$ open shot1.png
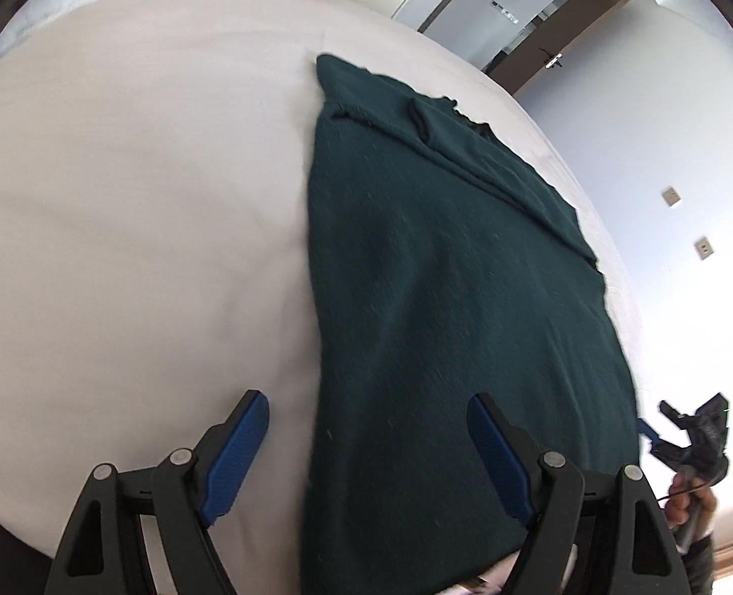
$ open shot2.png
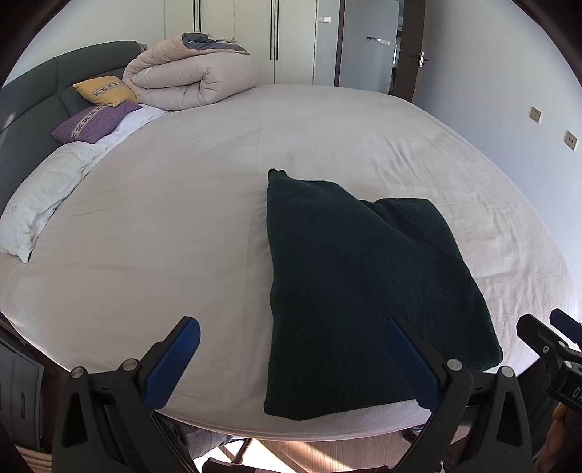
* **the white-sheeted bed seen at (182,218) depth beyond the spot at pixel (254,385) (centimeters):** 14.1
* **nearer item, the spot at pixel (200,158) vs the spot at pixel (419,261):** spot at pixel (419,261)
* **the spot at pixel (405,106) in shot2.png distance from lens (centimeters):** 96.0
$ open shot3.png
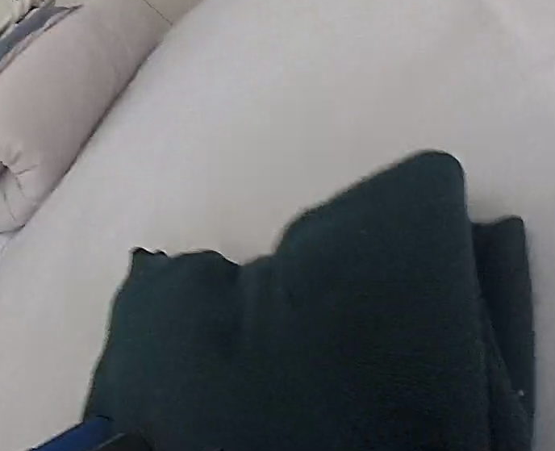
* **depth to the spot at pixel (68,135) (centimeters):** 111.6
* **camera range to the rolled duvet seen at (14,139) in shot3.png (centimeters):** 101.7
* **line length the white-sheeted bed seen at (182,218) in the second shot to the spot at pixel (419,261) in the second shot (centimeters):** 33.7
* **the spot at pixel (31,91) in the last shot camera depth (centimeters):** 107.5
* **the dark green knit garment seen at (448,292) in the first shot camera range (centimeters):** 19.6
